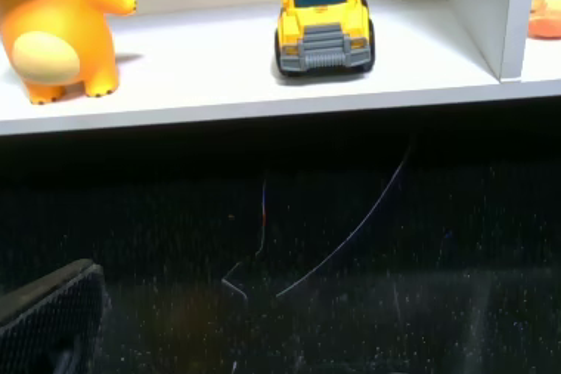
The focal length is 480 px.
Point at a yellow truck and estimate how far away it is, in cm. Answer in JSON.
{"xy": [324, 15], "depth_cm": 29.4}
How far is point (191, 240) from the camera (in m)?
0.341
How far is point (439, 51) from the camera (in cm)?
33.3
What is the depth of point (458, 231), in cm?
32.1
